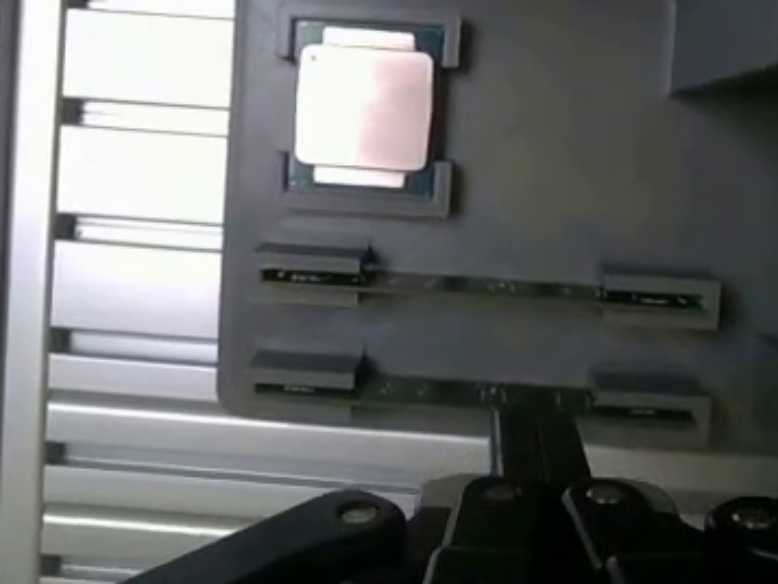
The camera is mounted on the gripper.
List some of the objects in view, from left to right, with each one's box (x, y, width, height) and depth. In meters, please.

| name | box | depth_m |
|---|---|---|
| gray plastic block | [248, 349, 114, 45] | 0.270 |
| gray plastic block | [257, 240, 111, 35] | 0.266 |
| gray plastic block | [275, 0, 187, 70] | 0.269 |
| gray plastic block | [281, 155, 172, 63] | 0.273 |
| gray plastic block | [591, 368, 124, 79] | 0.273 |
| gray plastic block | [601, 268, 120, 63] | 0.265 |

